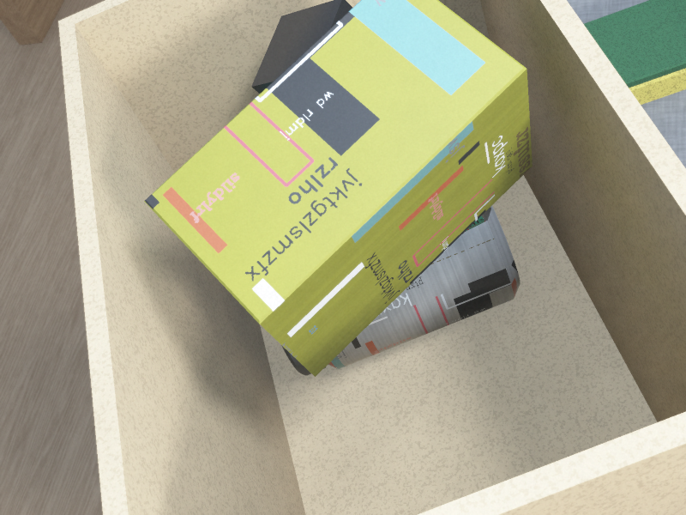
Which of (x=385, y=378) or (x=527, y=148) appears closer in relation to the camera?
(x=527, y=148)

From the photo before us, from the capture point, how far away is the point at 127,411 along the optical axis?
31.3 centimetres

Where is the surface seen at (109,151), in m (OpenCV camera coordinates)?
(-0.101, -0.046, 0.415)

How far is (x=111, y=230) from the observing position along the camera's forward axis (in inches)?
14.72

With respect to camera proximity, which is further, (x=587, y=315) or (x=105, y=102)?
(x=587, y=315)

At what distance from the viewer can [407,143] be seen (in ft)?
1.063

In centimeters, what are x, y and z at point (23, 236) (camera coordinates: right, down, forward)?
(-56.4, -3.7, 169.3)

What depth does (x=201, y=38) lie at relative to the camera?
465 mm

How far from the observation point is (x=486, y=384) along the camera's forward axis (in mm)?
516

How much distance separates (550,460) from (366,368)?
11.8cm

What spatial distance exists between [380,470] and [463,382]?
0.216 ft

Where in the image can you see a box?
(353, 172)

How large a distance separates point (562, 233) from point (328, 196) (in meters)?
0.242

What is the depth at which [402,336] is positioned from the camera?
0.512m

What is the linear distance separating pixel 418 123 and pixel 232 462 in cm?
17.3

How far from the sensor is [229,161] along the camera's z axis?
1.103 feet

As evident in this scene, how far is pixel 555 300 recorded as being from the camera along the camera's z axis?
533mm

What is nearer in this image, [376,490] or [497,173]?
[497,173]
